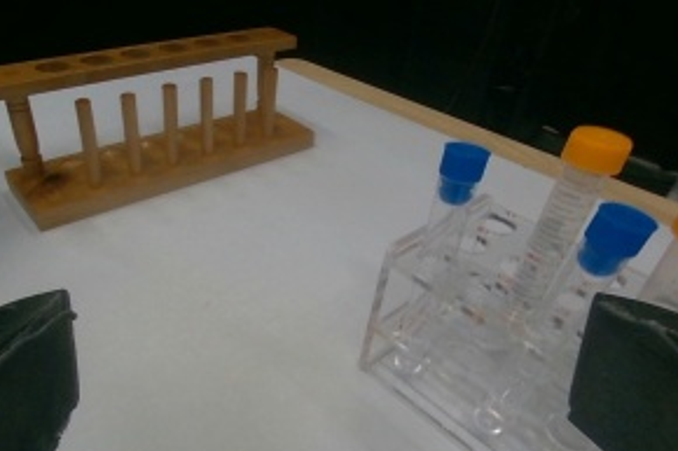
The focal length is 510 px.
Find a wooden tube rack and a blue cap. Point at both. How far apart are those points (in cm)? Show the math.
Wooden tube rack: pixel (97, 181), depth: about 34.8 cm
Blue cap: pixel (620, 230), depth: about 14.8 cm
Gap in the image plane: about 22.8 cm
Depth gap = 34.8 - 14.8 = 20.0 cm
Total distance = sqrt(gap in the image plane^2 + depth gap^2) = sqrt(22.8^2 + 20.0^2) = 30.3 cm
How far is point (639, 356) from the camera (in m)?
0.073
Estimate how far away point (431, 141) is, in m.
0.472
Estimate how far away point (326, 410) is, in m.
0.232
